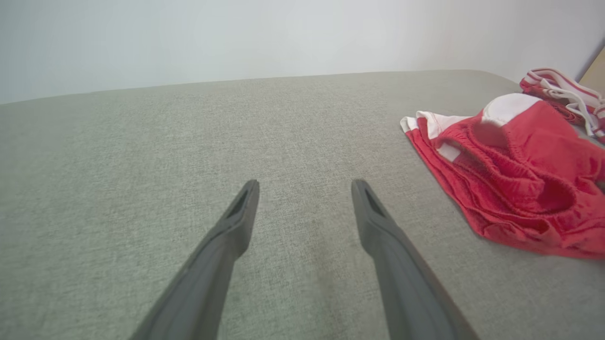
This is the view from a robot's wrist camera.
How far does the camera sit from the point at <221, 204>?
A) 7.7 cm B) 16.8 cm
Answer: B
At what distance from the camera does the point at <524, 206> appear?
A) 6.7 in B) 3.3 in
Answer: A
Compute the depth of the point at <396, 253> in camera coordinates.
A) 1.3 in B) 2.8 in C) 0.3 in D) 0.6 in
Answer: B
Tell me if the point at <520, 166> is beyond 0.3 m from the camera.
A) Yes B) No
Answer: B
